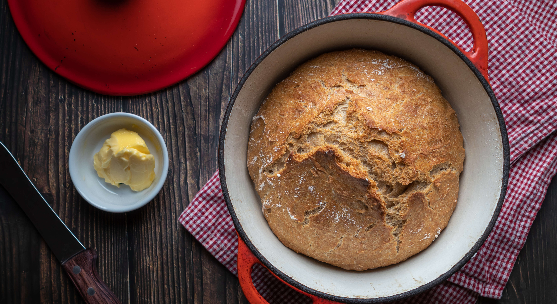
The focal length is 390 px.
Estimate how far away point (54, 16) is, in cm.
38.6
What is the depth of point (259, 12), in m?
0.39
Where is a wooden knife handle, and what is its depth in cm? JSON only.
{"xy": [88, 278], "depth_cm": 38.1}
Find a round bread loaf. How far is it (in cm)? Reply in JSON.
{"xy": [356, 160], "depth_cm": 29.9}
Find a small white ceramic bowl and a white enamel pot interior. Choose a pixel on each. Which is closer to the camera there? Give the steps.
Small white ceramic bowl: pixel (97, 184), depth ~ 39.2 cm
White enamel pot interior: pixel (473, 176), depth ~ 33.7 cm
Depths: 33.7 < 39.2
Answer: white enamel pot interior
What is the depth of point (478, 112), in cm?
32.5
